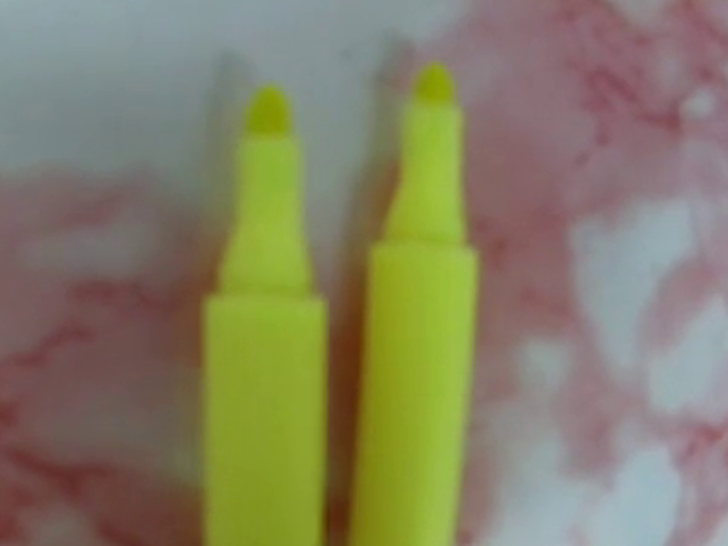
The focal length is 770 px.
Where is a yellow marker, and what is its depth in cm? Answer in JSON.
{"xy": [262, 315], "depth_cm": 8.7}
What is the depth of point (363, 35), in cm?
10.5
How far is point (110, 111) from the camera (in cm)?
9.3
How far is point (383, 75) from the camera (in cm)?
10.6
